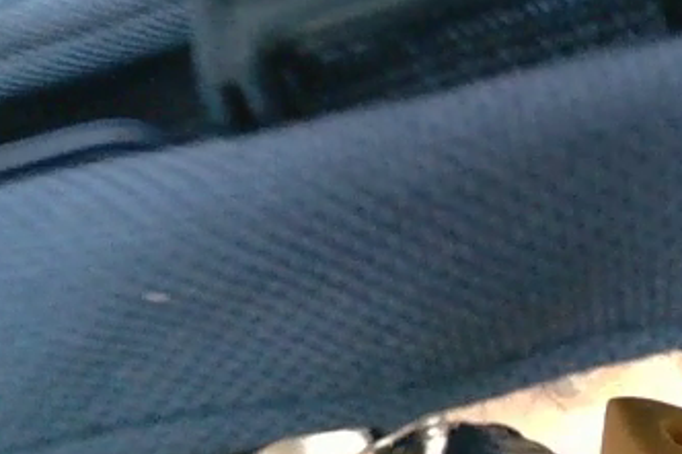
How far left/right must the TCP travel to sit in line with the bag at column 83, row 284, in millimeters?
Something like 23 millimeters to the left.

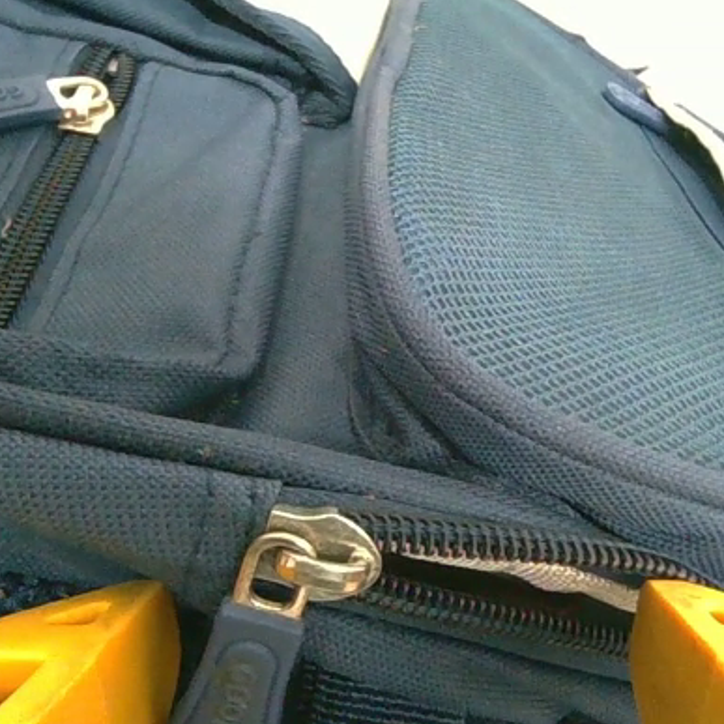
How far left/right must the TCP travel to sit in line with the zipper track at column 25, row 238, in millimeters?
Something like 67 millimeters to the left.

